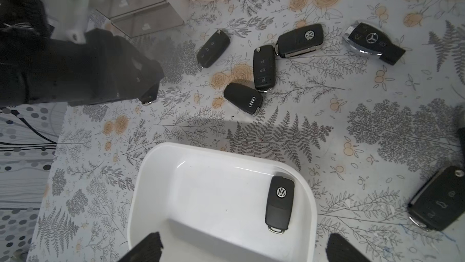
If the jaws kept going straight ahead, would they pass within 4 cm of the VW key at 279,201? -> Nope
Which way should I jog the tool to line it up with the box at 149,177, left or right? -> Left
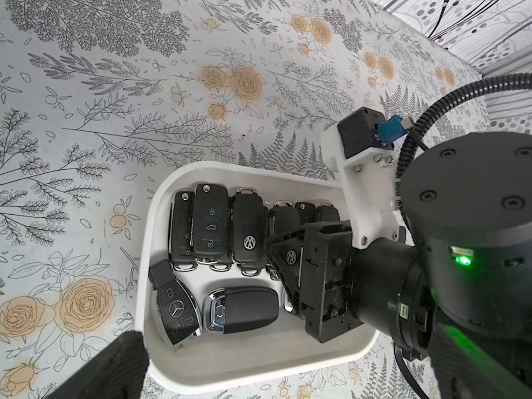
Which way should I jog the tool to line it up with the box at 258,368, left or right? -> Left
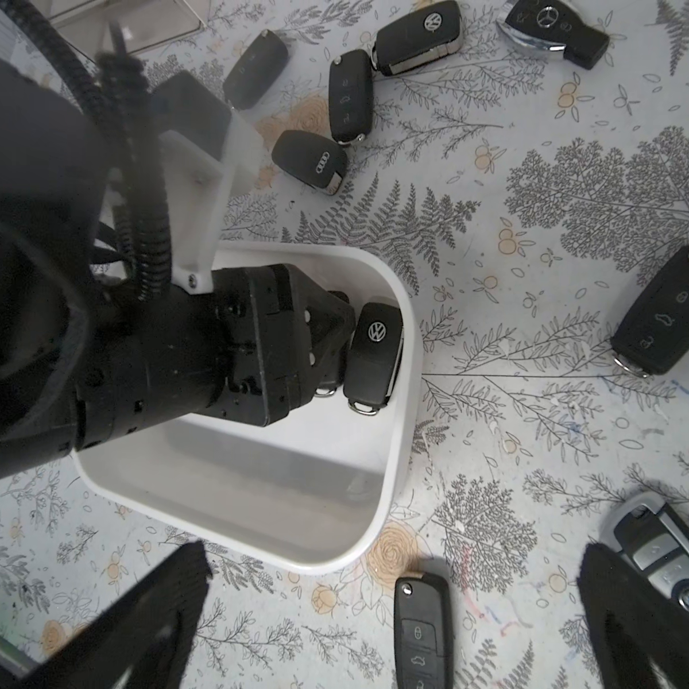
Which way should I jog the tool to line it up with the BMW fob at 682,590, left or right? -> Right
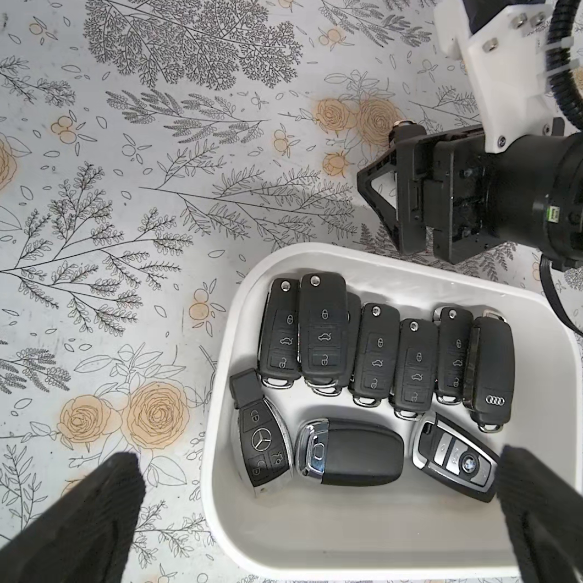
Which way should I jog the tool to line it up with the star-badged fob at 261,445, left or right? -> Left
